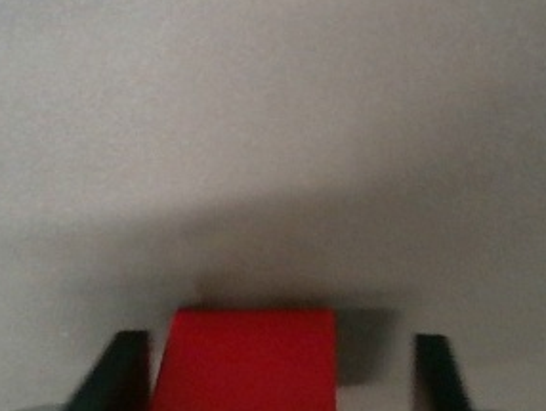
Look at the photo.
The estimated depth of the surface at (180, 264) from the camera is 15.8 centimetres.
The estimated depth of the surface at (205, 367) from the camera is 14.8 centimetres.
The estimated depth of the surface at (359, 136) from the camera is 14.1 centimetres.
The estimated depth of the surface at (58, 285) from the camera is 16.2 centimetres.
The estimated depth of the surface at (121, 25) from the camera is 13.3 centimetres.
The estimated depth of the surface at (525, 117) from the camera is 13.6 centimetres.
